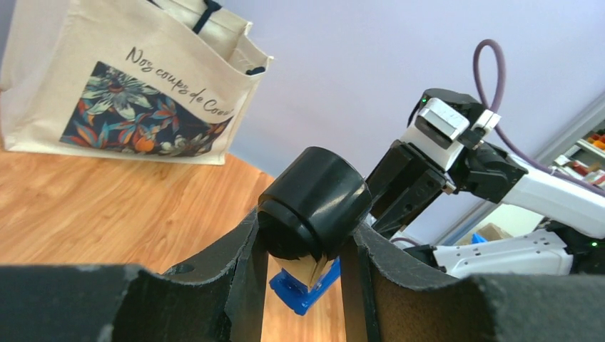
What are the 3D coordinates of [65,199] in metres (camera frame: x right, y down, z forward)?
(-0.321, 0.034, 0.403)

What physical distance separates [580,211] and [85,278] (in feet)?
1.840

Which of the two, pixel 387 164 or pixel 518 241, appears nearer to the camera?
pixel 387 164

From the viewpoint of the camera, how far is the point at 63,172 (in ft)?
1.415

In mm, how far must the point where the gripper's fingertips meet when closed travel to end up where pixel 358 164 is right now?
645

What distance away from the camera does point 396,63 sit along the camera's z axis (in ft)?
2.141

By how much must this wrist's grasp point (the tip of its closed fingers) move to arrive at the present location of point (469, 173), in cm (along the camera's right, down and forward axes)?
(19.9, -1.8, 22.5)

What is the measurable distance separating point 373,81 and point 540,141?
0.438m

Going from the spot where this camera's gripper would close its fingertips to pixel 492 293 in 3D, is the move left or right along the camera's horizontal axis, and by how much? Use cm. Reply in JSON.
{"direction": "right", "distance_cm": 2.1}

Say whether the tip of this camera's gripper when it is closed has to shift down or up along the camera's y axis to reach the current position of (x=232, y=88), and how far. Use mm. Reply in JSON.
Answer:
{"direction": "up", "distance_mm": 142}

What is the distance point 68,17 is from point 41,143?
187 mm

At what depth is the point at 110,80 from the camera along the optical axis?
1.397ft

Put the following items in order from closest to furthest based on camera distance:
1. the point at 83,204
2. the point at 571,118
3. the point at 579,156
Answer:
1. the point at 83,204
2. the point at 571,118
3. the point at 579,156

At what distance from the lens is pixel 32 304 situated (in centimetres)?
3.1

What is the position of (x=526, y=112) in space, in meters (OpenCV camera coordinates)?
(0.499, -0.140, 0.699)

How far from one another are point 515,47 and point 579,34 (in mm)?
120

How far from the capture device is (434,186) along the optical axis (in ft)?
1.001

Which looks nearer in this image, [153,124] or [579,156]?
[153,124]

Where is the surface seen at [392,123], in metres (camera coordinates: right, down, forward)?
(0.198, -0.118, 0.722)

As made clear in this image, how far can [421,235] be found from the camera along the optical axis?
2.918 ft

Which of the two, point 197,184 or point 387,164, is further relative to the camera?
point 197,184

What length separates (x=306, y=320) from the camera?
0.475 metres

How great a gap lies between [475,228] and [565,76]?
0.417 meters

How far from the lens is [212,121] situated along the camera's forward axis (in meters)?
0.484

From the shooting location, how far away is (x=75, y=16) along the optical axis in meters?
0.359

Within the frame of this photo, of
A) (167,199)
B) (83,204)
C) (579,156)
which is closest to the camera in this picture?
(83,204)

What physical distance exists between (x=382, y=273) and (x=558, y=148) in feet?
2.828
